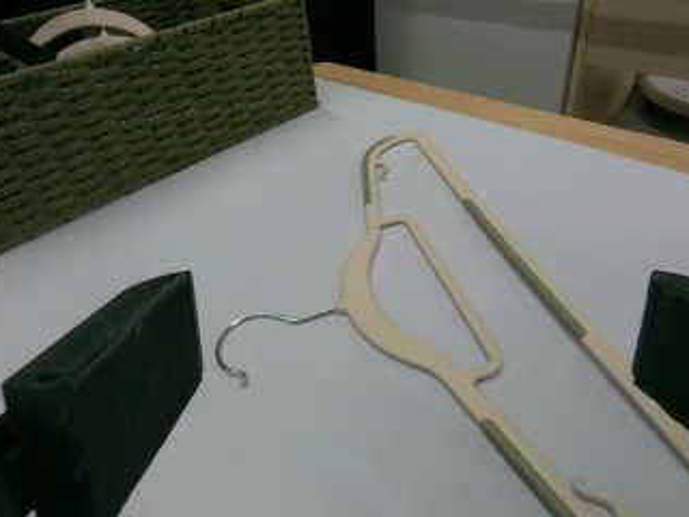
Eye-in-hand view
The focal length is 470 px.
Please report how much more distance separates the camera from the basket @ column 113, row 119 than from the surface at column 466, row 350. Use a full sentence.
Relative to the surface at column 466, row 350, the basket @ column 113, row 119 is further back by 151 mm.
How far is the surface at column 552, row 278 from where the picture was taken? Use a full sentence.
The distance between the lens and the surface at column 552, row 278 is 288 mm.
Could you estimate how far the surface at column 453, row 240 is from the camera? Use a full sentence.
The z-distance from the camera to the surface at column 453, row 240 is 330 mm.
What's the camera's distance to the surface at column 252, row 345? Use a full sentence.
From the look of it, the surface at column 252, row 345 is 280 mm from the camera.
which is nearer, the surface at column 240, row 147 or the surface at column 606, row 113
Use a full sentence.
Between the surface at column 240, row 147 and the surface at column 606, row 113, the one closer to the camera is the surface at column 240, row 147.
How far off is the surface at column 371, row 175 from whoever took this picture? Use a full sentence.
The camera is separated from the surface at column 371, row 175 by 406 mm.
